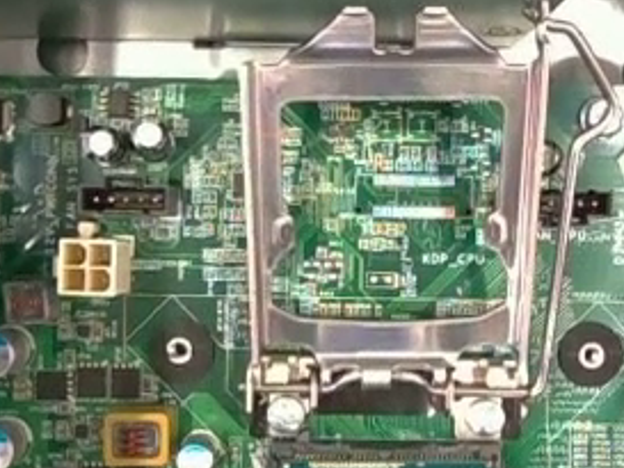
**Question:** What's the depth of the spot at pixel (353,167) in this frame?
A) 31.0 cm
B) 16.6 cm
**Answer:** B

**Question:** I'd like the distance from the camera to the spot at pixel (284,26).
A) 15.8 cm
B) 27.5 cm
**Answer:** A

**Question:** What is the depth value of the socket located at (382,453)?
A) 77.5 cm
B) 16.3 cm
C) 7.5 cm
D) 35.5 cm
**Answer:** B

**Question:** What is the distance between the camera and the circuit board located at (611,453)?
A) 9.2 cm
B) 16.6 cm
**Answer:** B

**Question:** Compare the depth of the spot at pixel (419,67) and the spot at pixel (494,186). Which is farther?
A) the spot at pixel (419,67)
B) the spot at pixel (494,186)
**Answer:** B

